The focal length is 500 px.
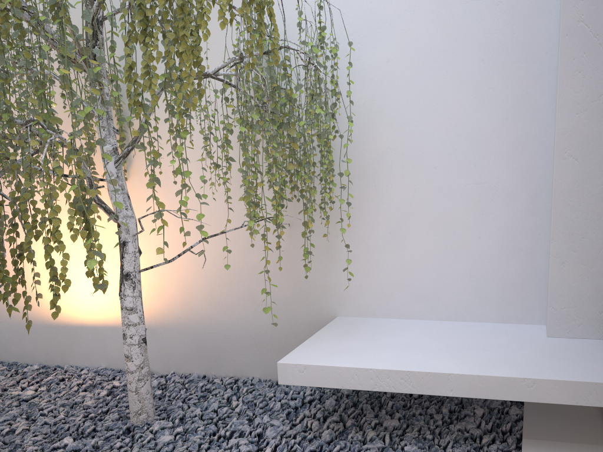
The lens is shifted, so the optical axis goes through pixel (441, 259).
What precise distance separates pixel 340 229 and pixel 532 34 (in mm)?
1293

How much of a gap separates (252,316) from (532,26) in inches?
85.7

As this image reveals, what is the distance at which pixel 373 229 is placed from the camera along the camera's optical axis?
2.69 meters

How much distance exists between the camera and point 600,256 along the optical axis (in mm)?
2313

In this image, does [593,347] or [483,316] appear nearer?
[593,347]

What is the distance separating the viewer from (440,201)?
2.60 m

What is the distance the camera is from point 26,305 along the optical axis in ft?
5.04

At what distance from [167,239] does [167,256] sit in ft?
0.33

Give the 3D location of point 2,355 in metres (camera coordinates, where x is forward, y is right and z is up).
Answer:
(3.33, -2.94, -0.65)

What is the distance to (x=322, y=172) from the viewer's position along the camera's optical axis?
2.08m

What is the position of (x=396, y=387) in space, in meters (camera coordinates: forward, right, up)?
(2.08, -0.18, -0.54)

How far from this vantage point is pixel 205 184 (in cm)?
283

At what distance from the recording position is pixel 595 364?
2.08 meters

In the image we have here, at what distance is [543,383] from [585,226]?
2.53 ft

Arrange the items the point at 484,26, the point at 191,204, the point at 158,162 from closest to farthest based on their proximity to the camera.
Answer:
the point at 158,162 → the point at 484,26 → the point at 191,204

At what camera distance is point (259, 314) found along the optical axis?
2.91 metres

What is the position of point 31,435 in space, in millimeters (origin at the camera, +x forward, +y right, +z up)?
(2357, -1933, -840)

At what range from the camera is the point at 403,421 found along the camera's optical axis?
246cm

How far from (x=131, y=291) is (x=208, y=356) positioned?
0.78 meters

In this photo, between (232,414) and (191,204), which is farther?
(191,204)

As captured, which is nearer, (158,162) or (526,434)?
(158,162)

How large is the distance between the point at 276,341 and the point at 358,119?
4.47 feet

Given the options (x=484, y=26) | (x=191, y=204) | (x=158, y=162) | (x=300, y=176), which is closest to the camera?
(x=158, y=162)
